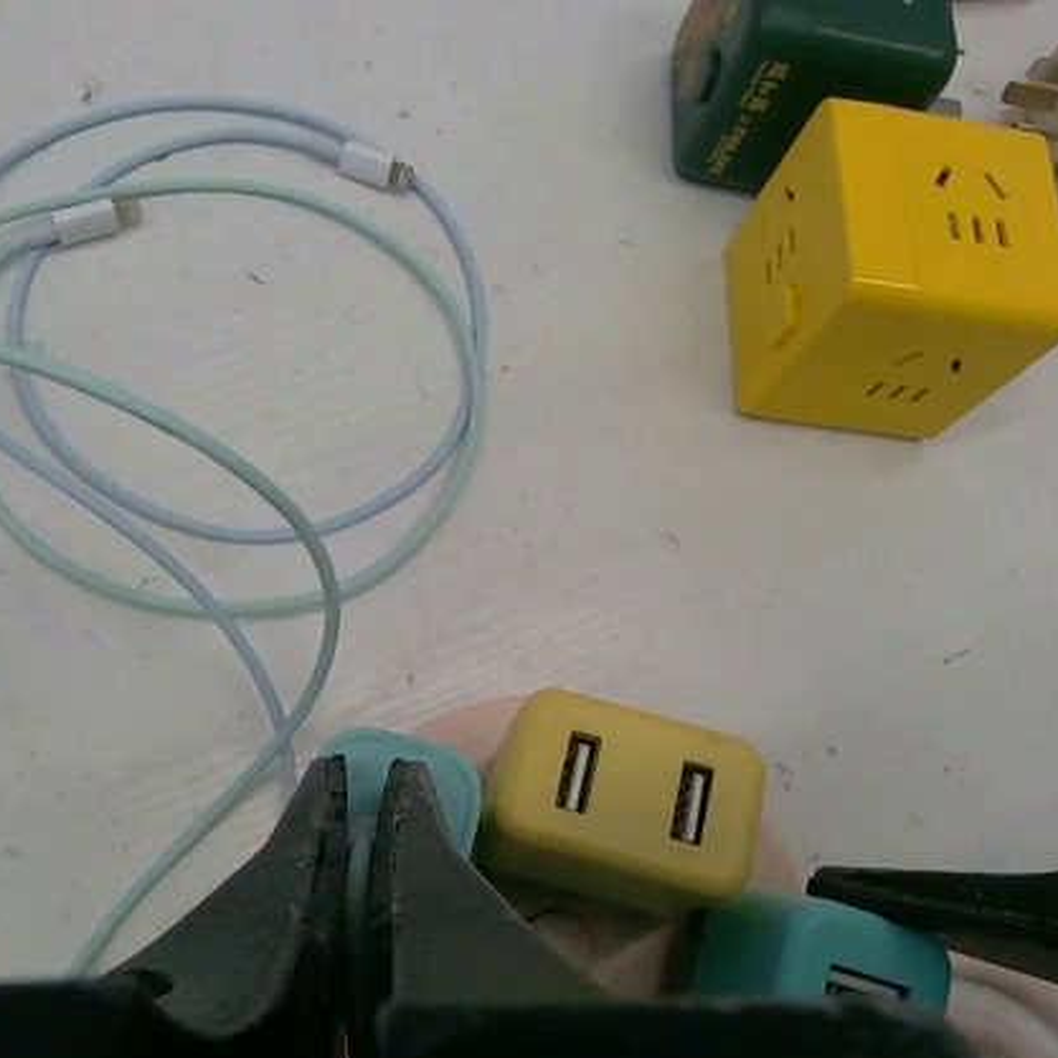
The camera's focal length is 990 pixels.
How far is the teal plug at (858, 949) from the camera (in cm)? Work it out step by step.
Real size ≈ 3.7 cm
Endpoints: (700, 941), (946, 954)
Size in pixels = √((946 - 700)² + (954 - 941)²) = 246 px
Depth = focal length · real size / size in pixels = 990 · 3.7 / 246 = 14.9 cm
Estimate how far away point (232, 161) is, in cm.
27.1
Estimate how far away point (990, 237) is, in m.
0.23
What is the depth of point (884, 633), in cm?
25.8
